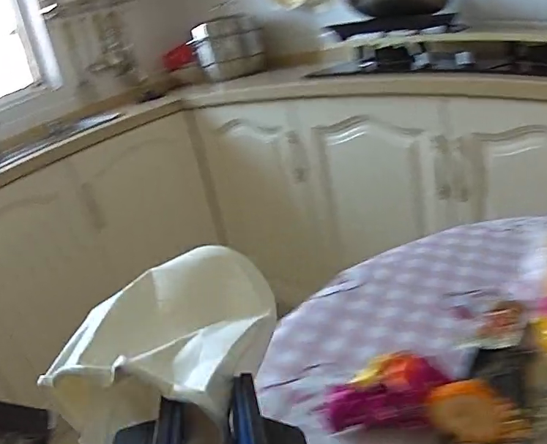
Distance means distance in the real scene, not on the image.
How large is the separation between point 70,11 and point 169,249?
106.8 cm

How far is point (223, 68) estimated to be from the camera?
1577 millimetres

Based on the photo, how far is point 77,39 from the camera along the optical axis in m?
1.582

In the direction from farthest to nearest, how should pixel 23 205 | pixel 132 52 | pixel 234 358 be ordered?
pixel 132 52 → pixel 23 205 → pixel 234 358

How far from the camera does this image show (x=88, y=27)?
1607 millimetres

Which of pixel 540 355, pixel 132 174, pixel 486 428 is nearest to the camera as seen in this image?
pixel 486 428

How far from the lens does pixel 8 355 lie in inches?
38.83

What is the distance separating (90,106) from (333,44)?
0.964 m

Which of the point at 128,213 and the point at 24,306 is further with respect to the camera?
the point at 128,213

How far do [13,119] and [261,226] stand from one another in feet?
3.241

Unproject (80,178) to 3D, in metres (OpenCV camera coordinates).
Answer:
(-0.498, -0.122, 1.104)

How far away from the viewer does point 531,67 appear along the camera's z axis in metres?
0.842

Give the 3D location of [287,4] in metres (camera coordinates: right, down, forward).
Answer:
(0.077, -0.819, 1.565)

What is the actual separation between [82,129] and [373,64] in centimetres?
81.9

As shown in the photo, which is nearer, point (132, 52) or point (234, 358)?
point (234, 358)

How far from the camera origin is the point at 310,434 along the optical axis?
0.779ft

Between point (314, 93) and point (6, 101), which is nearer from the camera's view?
point (314, 93)

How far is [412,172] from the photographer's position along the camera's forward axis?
969 mm

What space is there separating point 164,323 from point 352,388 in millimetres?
139

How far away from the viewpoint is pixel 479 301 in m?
0.320

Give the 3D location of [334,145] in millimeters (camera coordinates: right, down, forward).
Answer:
(149, -184, 1079)

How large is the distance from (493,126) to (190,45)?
1.262 m

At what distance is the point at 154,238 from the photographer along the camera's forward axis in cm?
131.2
